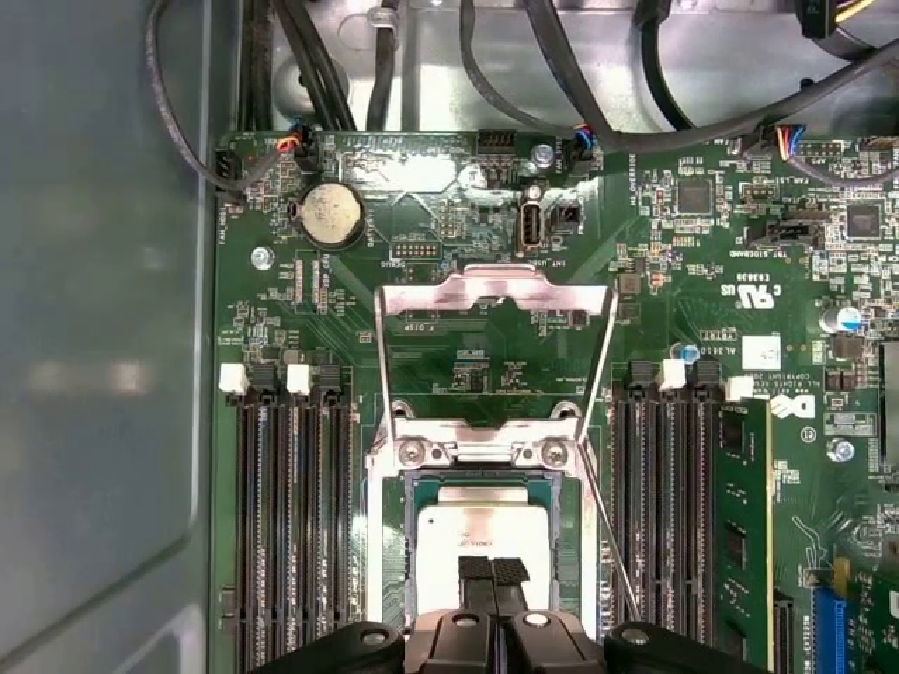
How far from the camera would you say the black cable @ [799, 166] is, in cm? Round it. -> 17 centimetres
